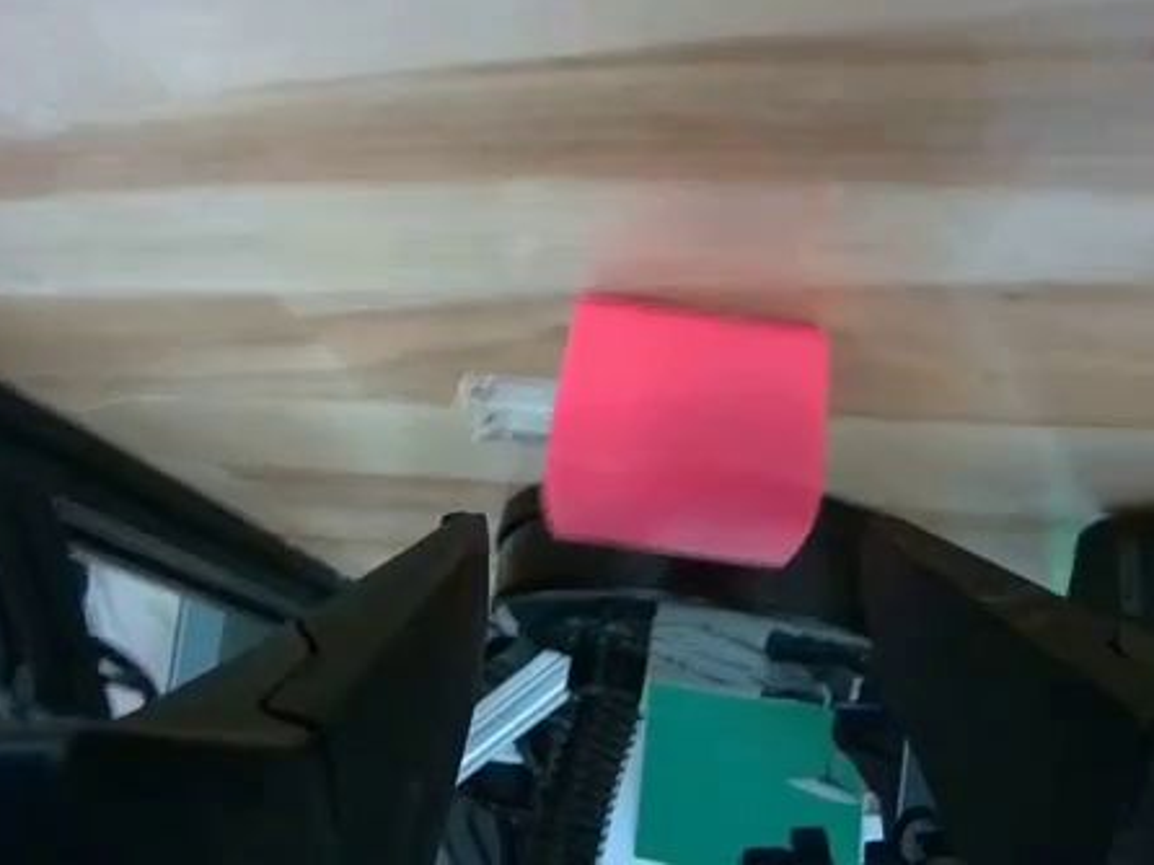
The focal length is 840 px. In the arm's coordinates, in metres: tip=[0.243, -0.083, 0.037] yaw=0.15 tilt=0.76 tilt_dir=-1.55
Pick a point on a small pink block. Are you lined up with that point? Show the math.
Small pink block: pixel (686, 426)
Where the gripper would land if lowered vertically: (703, 265)
Offset right in the image ≈ 0.000 m
Offset up in the image ≈ -0.007 m
Image right, in the arm's axes = (cos(yaw), sin(yaw)) = (cos(0.15), sin(0.15)) = (0.989, 0.149)
Image up, in the arm's axes = (-sin(yaw), cos(yaw)) = (-0.149, 0.989)
Move = offset right · image right + offset up · image up = 0.000 · (0.989, 0.149) + (-0.007) · (-0.149, 0.989) = (0.001, -0.007) m
New position = tip + move = (0.243, -0.083) + (0.001, -0.007) = (0.244, -0.090) m
Distance to move = √(0.001² + (-0.007)²) = 0.007 m
Lined up (within 0.02 m)? 0.007 < 0.02, so yes
